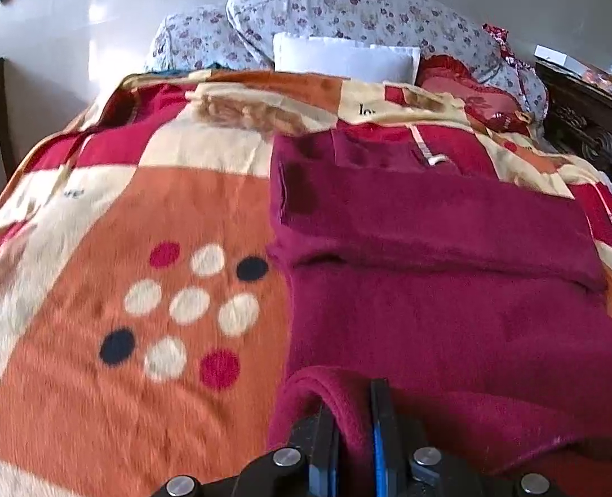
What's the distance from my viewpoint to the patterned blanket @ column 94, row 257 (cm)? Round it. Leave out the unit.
27
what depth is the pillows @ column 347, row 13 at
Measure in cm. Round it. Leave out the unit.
86
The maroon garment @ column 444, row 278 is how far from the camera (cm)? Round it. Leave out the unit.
28
